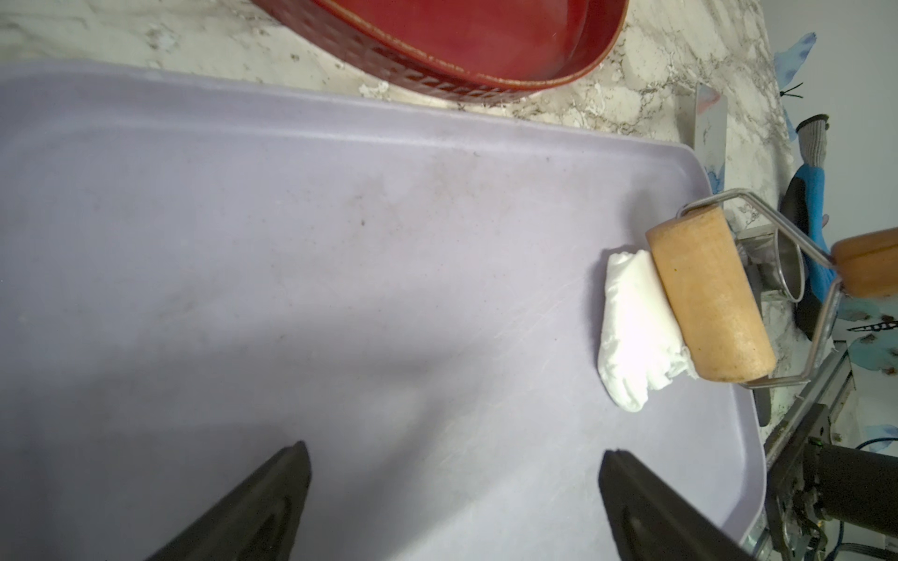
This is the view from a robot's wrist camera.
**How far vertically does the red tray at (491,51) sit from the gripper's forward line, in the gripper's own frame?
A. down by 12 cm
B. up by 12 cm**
B. up by 12 cm

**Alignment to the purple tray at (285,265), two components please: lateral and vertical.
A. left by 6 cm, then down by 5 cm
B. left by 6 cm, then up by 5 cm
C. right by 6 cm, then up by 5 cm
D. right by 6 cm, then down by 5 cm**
B. left by 6 cm, then up by 5 cm

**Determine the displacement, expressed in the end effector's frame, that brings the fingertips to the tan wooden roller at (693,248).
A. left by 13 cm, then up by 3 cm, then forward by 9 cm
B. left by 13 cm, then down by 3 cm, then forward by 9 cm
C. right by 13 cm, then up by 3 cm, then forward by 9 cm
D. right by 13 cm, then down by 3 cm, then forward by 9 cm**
C. right by 13 cm, then up by 3 cm, then forward by 9 cm

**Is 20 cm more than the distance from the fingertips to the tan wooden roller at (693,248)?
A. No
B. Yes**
B. Yes

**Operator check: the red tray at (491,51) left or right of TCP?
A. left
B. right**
B. right

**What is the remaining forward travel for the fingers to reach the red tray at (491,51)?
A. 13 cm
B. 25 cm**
A. 13 cm

